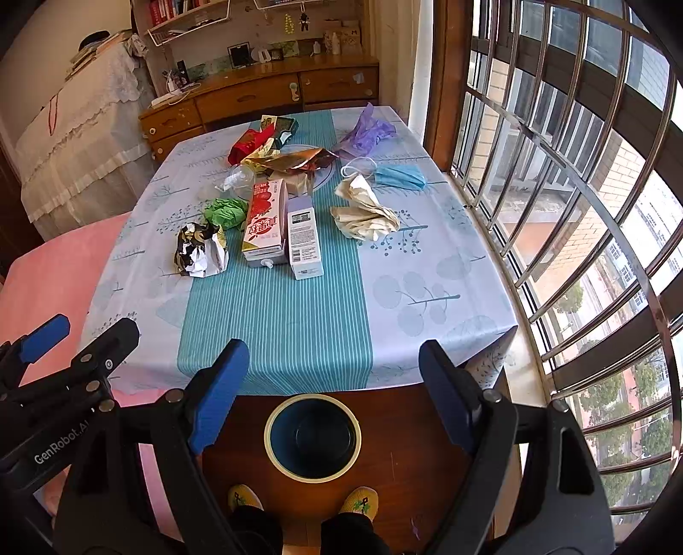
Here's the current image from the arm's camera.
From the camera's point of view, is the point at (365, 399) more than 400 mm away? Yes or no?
yes

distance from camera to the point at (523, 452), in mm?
370

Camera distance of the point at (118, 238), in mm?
426

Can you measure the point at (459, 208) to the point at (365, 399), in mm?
711

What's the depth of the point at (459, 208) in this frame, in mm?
379

